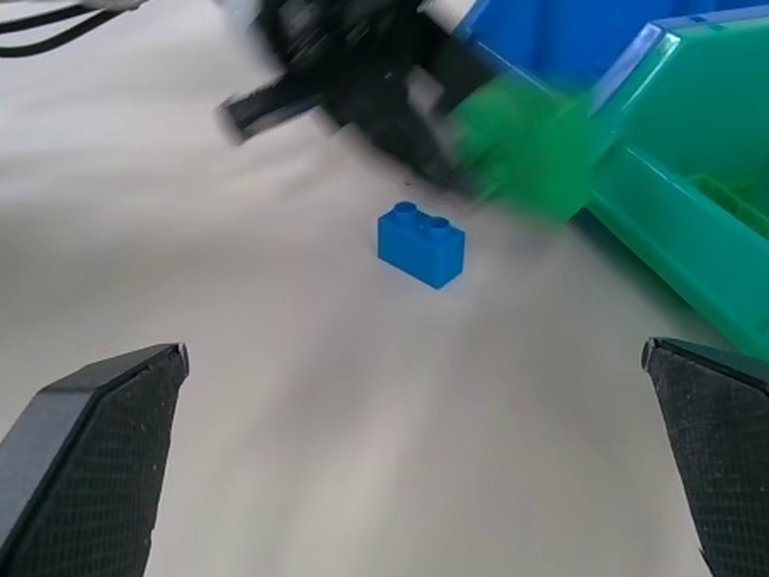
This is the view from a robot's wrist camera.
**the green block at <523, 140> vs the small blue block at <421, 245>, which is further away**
the small blue block

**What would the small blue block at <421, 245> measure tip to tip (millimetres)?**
Approximately 35 millimetres.

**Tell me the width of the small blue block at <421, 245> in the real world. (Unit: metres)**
It's about 0.024 metres across.

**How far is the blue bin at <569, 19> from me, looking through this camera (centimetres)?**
34.0 centimetres.

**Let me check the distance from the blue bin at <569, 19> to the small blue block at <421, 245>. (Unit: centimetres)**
Approximately 17.9 centimetres.

